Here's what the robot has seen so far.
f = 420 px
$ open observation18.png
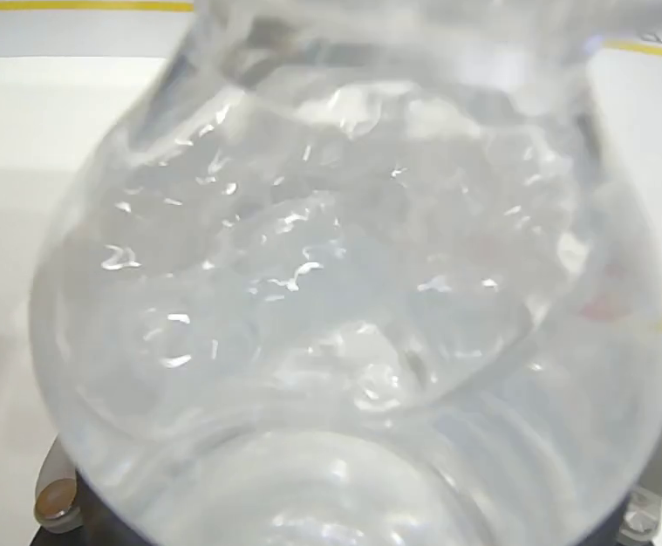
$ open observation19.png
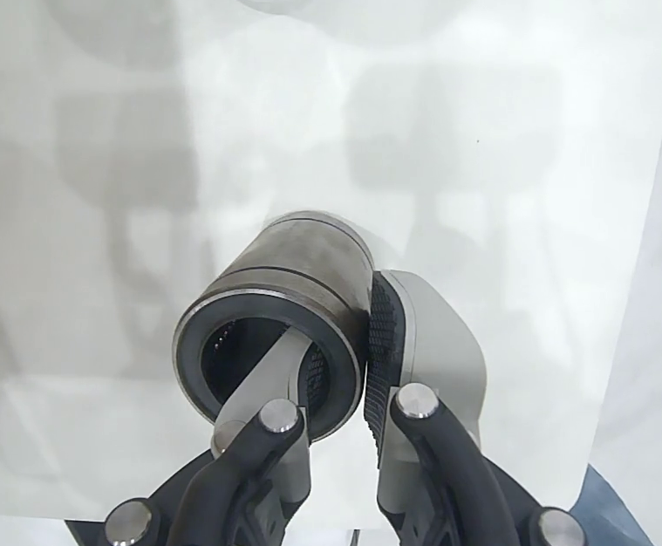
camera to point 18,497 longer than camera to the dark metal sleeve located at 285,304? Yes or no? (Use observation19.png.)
Yes
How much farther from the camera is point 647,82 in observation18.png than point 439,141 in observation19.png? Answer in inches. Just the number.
53.6
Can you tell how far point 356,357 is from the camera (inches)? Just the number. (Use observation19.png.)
4.3
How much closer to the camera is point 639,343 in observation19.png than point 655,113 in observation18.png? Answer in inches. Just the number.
23.6
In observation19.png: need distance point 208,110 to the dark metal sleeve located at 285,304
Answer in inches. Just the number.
3.9
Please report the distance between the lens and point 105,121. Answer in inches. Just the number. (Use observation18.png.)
10.9
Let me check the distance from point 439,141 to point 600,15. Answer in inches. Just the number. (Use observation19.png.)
2.8
